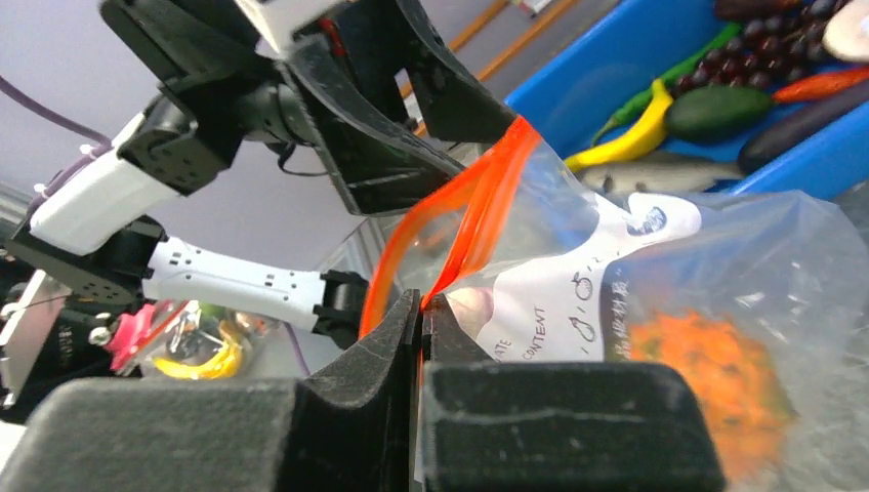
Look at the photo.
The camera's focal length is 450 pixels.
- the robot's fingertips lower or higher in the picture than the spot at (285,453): Higher.
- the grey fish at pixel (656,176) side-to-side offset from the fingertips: 23.6 centimeters to the right.
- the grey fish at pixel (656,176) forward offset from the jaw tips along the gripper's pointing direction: 28.4 centimeters.
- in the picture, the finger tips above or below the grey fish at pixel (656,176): Below.
